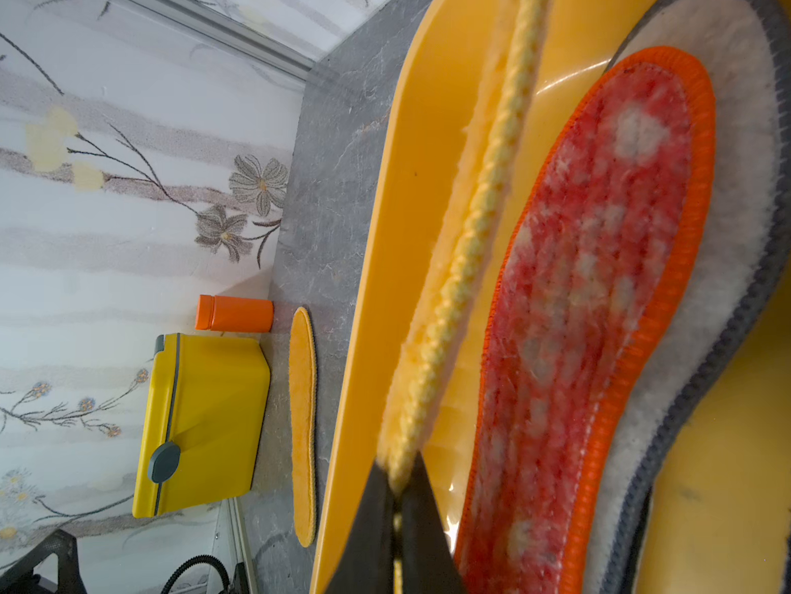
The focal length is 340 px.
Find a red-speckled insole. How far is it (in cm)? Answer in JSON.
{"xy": [608, 232], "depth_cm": 11.5}
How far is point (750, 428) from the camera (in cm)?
9.9
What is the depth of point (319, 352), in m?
0.399
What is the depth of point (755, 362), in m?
0.100
